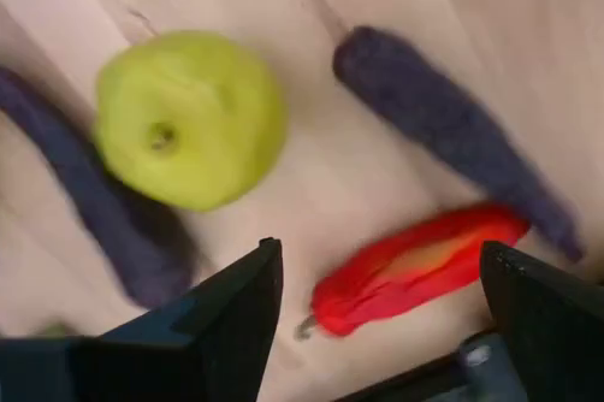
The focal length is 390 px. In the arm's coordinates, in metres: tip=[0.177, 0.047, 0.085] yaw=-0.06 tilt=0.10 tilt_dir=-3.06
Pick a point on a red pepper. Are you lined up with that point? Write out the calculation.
Red pepper: at (419, 264)
Going straight down, the gripper lands at: (389, 153)
Offset right in the picture ≈ 0.017 m
Offset up in the picture ≈ -0.052 m
Picture right, in the arm's axes = (cos(yaw), sin(yaw)) = (cos(-0.06), sin(-0.06)) = (0.998, -0.060)
Picture up, in the arm's axes = (-sin(yaw), cos(yaw)) = (0.060, 0.998)
Move = offset right × picture right + offset up × picture up = 0.017 × (0.998, -0.060) + (-0.052) × (0.060, 0.998) = (0.014, -0.053) m
Target = tip + move = (0.177, 0.047) + (0.014, -0.053) = (0.191, -0.006) m
Distance to move = √(0.014² + (-0.053)²) = 0.055 m
Lined up (within 0.02 m)? 0.055 ≥ 0.02, so no
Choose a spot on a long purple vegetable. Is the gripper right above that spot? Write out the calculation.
Long purple vegetable: at (382, 66)
Going straight down, the gripper lands at: (389, 153)
Offset right in the picture ≈ -0.005 m
Offset up in the picture ≈ 0.045 m
Picture right, in the arm's axes = (cos(yaw), sin(yaw)) = (cos(-0.06), sin(-0.06)) = (0.998, -0.060)
Picture up, in the arm's axes = (-sin(yaw), cos(yaw)) = (0.060, 0.998)
Move = offset right × picture right + offset up × picture up = -0.005 × (0.998, -0.060) + 0.045 × (0.060, 0.998) = (-0.002, 0.045) m
Target = tip + move = (0.177, 0.047) + (-0.002, 0.045) = (0.175, 0.092) m
Distance to move = √((-0.002)² + 0.045²) = 0.045 m
Lined up (within 0.02 m)? 0.045 ≥ 0.02, so no
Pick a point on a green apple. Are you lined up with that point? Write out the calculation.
Green apple: at (191, 126)
Going straight down, the gripper lands at: (389, 153)
Offset right in the picture ≈ -0.073 m
Offset up in the picture ≈ 0.026 m
Picture right, in the arm's axes = (cos(yaw), sin(yaw)) = (cos(-0.06), sin(-0.06)) = (0.998, -0.060)
Picture up, in the arm's axes = (-sin(yaw), cos(yaw)) = (0.060, 0.998)
Move = offset right × picture right + offset up × picture up = -0.073 × (0.998, -0.060) + 0.026 × (0.060, 0.998) = (-0.071, 0.030) m
Target = tip + move = (0.177, 0.047) + (-0.071, 0.030) = (0.106, 0.077) m
Distance to move = √((-0.071)² + 0.030²) = 0.077 m
Lined up (within 0.02 m)? 0.077 ≥ 0.02, so no
